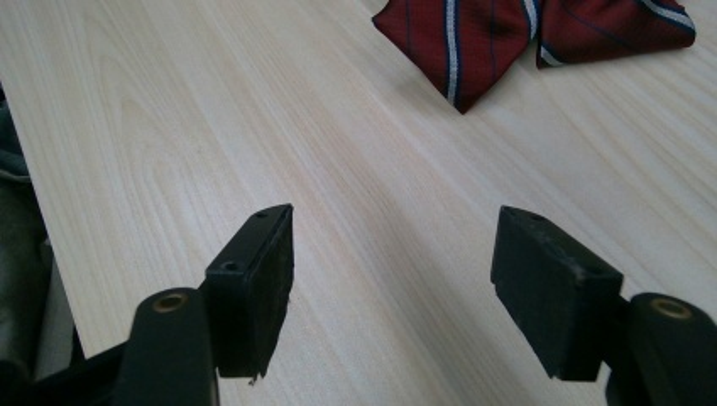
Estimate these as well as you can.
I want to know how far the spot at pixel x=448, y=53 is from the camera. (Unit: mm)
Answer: 165 mm
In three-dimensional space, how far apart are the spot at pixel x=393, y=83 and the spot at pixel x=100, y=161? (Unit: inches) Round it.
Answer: 7 in
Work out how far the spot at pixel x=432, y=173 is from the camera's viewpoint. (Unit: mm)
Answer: 171 mm
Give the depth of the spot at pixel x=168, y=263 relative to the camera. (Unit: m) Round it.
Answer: 0.18 m
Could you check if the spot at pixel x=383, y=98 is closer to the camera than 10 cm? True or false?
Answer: false
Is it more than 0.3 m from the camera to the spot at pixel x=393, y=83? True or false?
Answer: false
